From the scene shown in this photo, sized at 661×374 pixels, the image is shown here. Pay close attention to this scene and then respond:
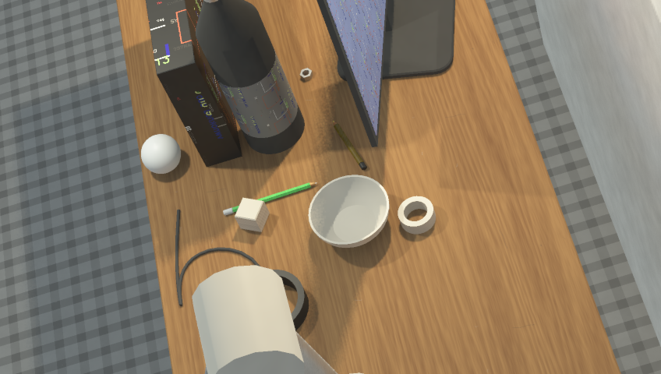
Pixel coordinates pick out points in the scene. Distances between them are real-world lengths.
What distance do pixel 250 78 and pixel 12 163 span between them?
145.3 cm

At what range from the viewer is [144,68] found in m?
2.252

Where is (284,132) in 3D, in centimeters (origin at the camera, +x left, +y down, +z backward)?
(6.5, -7.6, -207.0)

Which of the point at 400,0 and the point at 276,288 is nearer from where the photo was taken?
the point at 276,288

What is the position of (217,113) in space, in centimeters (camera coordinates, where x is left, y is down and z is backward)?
(15.4, -10.1, -202.6)

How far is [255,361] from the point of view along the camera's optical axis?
135.2 centimetres

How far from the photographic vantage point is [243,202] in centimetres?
202.3

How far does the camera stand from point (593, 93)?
8.125ft

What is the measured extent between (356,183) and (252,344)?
680mm

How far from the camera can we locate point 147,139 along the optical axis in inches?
82.75

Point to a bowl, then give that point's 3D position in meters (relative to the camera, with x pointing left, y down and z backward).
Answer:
[349, 211], at (-0.026, 0.033, -2.006)

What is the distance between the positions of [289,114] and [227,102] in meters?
0.088

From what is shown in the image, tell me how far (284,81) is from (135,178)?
120.8 centimetres

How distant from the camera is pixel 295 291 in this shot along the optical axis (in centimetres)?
196.0

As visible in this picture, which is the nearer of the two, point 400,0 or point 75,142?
point 400,0

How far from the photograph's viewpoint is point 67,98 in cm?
335.4

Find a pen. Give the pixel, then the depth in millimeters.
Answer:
(349, 146), 2064 millimeters

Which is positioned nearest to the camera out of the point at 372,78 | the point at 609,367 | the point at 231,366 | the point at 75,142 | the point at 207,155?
the point at 231,366

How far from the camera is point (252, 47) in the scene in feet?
6.322
